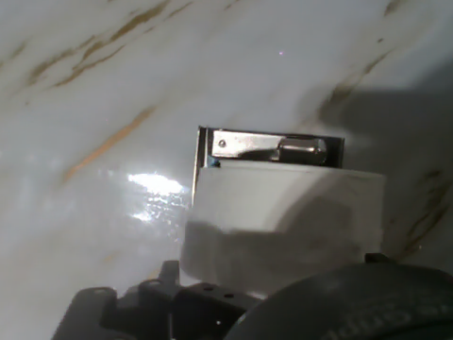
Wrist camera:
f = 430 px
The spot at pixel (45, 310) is 0 millimeters above the tabletop.
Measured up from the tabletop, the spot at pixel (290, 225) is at 125 millimeters.
